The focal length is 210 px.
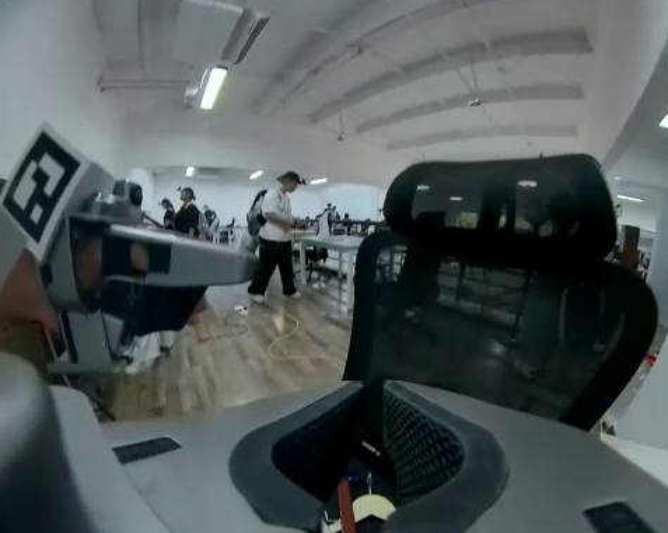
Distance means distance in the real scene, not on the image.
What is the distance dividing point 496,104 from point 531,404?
16.416 feet

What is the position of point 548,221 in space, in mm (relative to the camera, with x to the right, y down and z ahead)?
(278, -65, 195)

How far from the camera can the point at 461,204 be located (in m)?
0.311

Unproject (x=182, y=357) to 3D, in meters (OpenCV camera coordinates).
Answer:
(-1.275, 0.721, 1.543)

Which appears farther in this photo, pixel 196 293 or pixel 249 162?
pixel 249 162

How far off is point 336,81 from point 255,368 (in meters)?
4.610

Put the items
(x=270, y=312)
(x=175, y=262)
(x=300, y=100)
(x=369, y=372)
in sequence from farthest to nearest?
(x=300, y=100)
(x=270, y=312)
(x=369, y=372)
(x=175, y=262)

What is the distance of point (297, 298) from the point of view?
277.1 centimetres

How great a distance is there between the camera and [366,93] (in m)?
3.463

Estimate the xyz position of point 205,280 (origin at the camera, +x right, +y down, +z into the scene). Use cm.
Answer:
(-9.3, 0.9, 14.6)

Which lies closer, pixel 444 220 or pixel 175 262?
pixel 175 262

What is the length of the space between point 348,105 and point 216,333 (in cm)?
459.1

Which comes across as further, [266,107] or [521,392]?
[266,107]

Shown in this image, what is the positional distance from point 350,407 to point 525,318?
317 mm

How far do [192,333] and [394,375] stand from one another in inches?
86.42

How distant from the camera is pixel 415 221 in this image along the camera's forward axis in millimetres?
368

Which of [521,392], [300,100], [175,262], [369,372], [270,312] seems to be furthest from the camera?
[300,100]

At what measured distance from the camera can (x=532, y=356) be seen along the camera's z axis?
220mm

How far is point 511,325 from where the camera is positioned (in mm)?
254

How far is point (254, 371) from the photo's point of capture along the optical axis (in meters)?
1.427

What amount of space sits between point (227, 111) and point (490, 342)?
5.858m

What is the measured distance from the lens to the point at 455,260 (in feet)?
1.103

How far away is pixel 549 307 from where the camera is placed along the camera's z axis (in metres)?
0.211
